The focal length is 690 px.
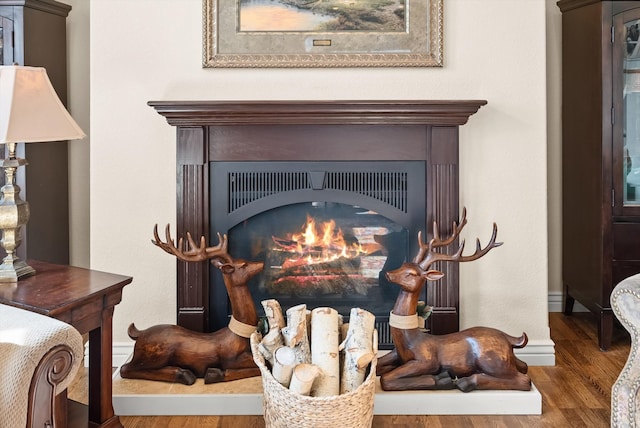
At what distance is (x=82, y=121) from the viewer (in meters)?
3.92

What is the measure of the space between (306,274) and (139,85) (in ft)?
3.85

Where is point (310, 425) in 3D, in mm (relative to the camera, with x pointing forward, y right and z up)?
(2314, -32, -706)

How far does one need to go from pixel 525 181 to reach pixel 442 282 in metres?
0.61

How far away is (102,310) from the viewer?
236 cm

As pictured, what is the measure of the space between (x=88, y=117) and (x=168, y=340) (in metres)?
1.64

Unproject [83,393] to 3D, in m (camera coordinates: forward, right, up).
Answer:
(2.97, -1.01, -0.77)

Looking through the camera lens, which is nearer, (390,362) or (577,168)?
(390,362)

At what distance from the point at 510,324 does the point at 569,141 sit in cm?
130

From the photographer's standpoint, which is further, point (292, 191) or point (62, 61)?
point (62, 61)

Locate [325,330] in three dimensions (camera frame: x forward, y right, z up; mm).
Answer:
(2549, 20, -428)

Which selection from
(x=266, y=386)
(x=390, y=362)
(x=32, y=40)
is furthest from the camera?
(x=32, y=40)

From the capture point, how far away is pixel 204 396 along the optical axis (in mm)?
2756

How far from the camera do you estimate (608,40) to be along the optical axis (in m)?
3.47

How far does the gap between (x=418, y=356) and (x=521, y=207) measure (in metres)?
0.91

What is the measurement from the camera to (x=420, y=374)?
2842 mm

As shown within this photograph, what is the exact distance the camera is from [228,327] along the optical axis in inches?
116

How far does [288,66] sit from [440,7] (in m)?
0.74

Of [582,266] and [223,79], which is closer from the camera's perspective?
[223,79]

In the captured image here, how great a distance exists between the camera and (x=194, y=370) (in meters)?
2.93

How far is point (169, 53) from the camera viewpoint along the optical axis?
10.5 feet

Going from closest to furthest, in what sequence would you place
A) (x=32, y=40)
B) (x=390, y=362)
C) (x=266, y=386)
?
(x=266, y=386), (x=390, y=362), (x=32, y=40)

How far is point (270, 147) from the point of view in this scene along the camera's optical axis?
3.16 m
